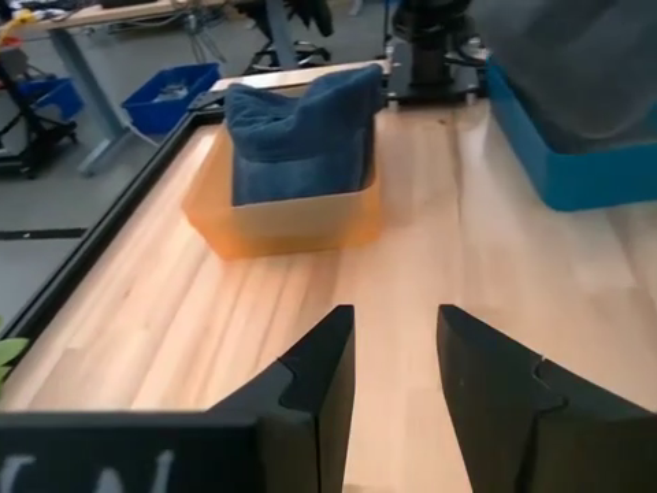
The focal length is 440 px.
**Is pixel x=363, y=54 farther from the camera than pixel x=624, y=289, or is it the other way around? Use a full sentence.**
Between pixel x=624, y=289 and pixel x=363, y=54, the one that lies farther from the camera is pixel x=363, y=54.

**Work out how far pixel x=357, y=463 is from the camera's viewpoint. (Unit: centimeters) Round it. Use a full sentence.**
The z-distance from the camera to pixel x=357, y=463 is 28 cm.

**Give me the range from the camera to pixel x=248, y=270. (Unit: centimeters) Round it. Use a full sentence.**
Measured from the camera, pixel x=248, y=270 is 44 cm away.

